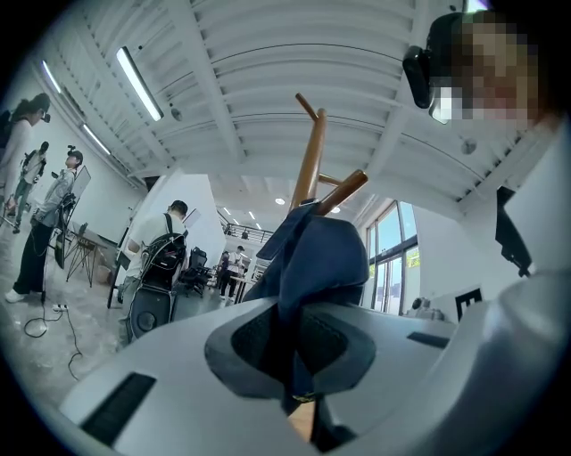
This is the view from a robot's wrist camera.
Figure out whether pixel (273, 142) or the peg at (344, 190) is nearer the camera.
peg at (344, 190)

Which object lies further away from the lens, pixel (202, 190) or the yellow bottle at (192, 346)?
Not in this picture

Can you tell how far pixel (194, 233) is from the camera? Report lengths in feet. Leave out the unit.
11.1

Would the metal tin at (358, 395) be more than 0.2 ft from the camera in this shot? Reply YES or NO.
No metal tin in this image

Estimate how far from the lens pixel (279, 161) is. Report lengths in feet. Leave out the unit.
5.9

